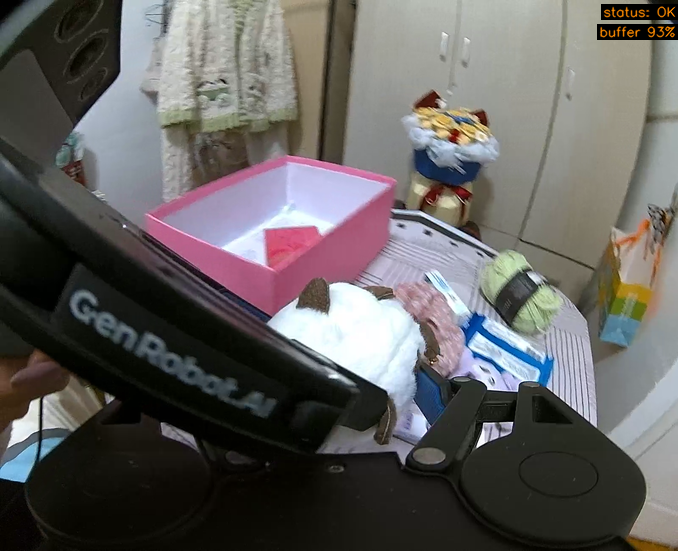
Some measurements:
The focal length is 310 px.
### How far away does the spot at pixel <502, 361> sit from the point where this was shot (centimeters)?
Around 30.9 centimeters

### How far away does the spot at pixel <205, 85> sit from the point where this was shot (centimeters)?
Around 82.9 centimeters

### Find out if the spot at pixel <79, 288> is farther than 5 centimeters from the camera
No

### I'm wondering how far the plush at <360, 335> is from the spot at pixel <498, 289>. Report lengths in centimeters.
Around 33.8 centimeters

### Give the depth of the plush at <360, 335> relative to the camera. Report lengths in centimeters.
Around 11.9 centimeters

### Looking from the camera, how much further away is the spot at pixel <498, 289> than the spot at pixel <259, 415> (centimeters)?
Around 33.4 centimeters

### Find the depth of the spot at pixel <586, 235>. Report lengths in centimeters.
Around 85.0 centimeters

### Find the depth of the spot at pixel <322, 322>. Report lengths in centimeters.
Around 12.2 centimeters

